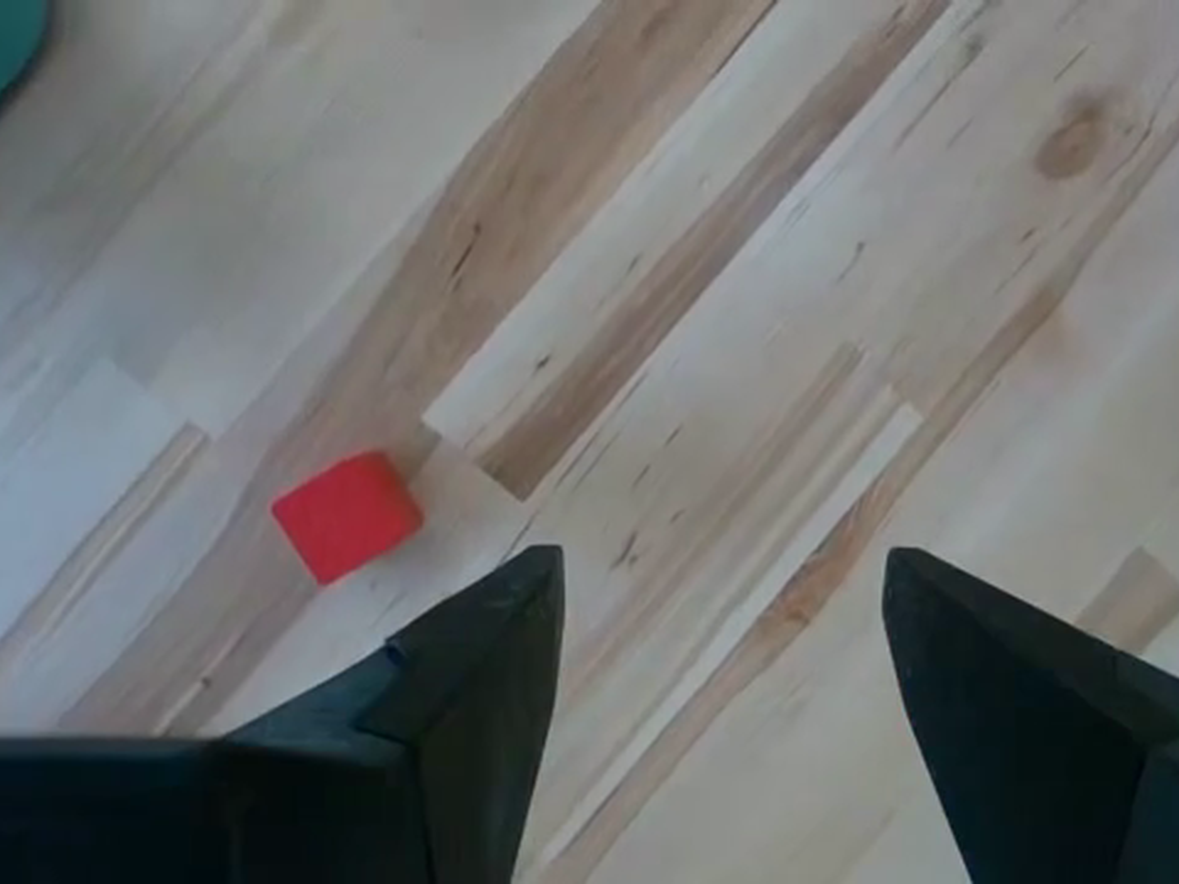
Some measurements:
the depth at the small red cube located at (x=345, y=514)?
[A] 49.2 cm
[B] 33.6 cm
[C] 72.2 cm
[D] 22.9 cm
Answer: D
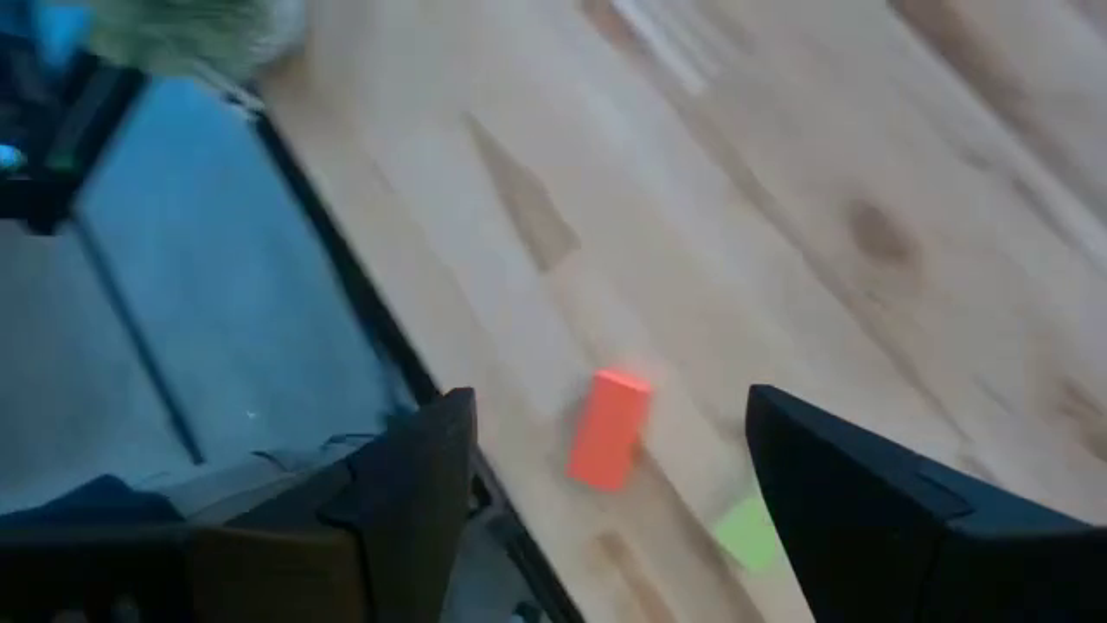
the depth at the short yellow-green bar located at (x=748, y=530)?
[A] 8.9 cm
[B] 15.7 cm
[C] 27.5 cm
Answer: C
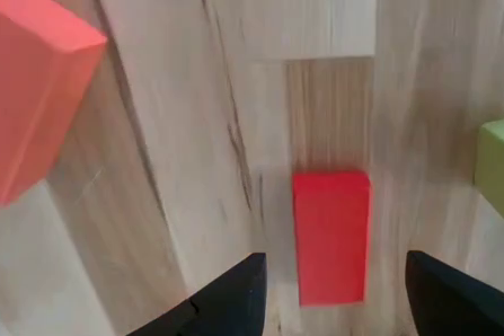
the depth at the deep red bar located at (x=332, y=237)?
[A] 15.2 cm
[B] 25.6 cm
Answer: A
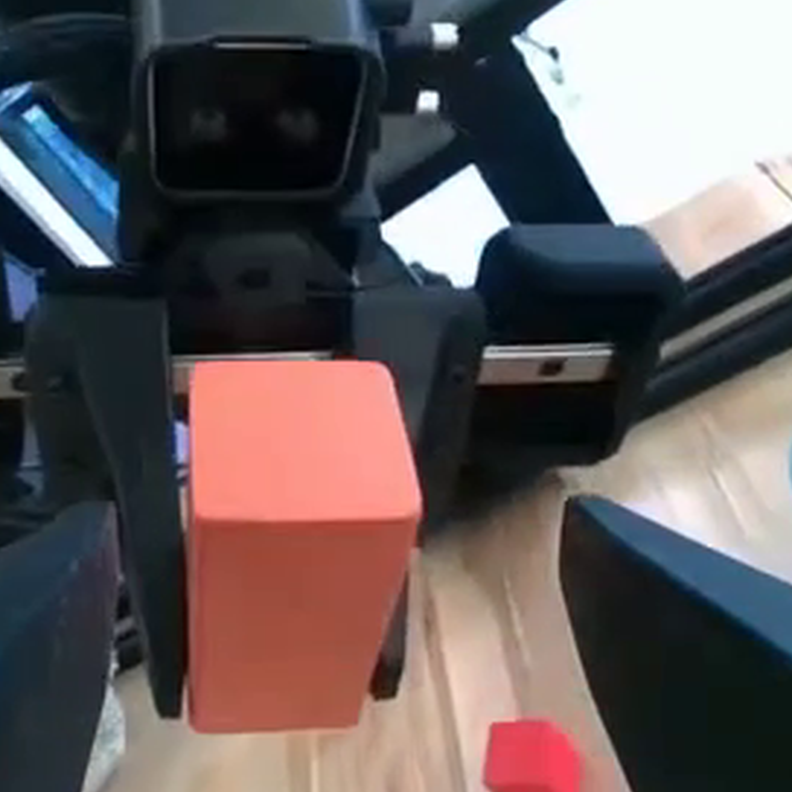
the depth at the bar located at (x=295, y=534)?
[A] 21.8 cm
[B] 36.5 cm
[C] 13.0 cm
Answer: C
